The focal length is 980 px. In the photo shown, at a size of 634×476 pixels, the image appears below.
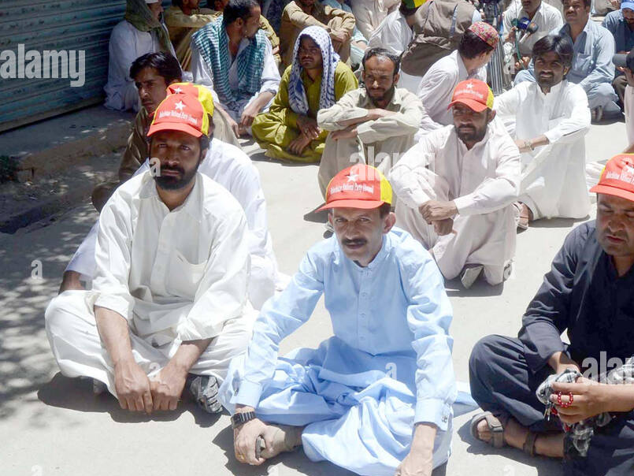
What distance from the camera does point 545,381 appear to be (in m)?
3.44

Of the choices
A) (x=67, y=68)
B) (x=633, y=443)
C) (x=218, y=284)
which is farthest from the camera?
(x=67, y=68)

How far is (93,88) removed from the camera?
8.38m

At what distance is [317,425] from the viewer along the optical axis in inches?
143

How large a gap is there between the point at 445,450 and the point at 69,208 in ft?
12.9

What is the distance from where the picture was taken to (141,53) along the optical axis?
27.5 ft

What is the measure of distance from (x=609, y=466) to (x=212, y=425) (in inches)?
60.7

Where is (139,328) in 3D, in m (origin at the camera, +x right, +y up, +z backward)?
(-0.73, -0.37, -4.13)

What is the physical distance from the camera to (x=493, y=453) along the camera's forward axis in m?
3.70

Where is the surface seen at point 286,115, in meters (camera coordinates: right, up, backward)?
(-0.25, 0.99, -7.90)

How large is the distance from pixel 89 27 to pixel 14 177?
2050mm

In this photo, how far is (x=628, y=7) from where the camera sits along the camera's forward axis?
9.31 m

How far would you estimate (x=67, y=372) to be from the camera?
13.2ft

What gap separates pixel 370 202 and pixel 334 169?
3.12 metres

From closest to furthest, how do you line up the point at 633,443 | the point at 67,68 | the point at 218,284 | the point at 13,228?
the point at 633,443, the point at 218,284, the point at 13,228, the point at 67,68

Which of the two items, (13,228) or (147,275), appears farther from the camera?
(13,228)

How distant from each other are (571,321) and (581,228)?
345mm

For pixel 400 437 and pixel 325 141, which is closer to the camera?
pixel 400 437

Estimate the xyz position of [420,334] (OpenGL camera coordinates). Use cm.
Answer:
(36, -34, -344)

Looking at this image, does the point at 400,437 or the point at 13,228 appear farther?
the point at 13,228

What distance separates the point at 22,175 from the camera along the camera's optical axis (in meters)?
6.75

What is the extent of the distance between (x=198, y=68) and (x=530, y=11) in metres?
3.37

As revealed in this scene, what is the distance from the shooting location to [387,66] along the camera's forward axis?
20.0ft
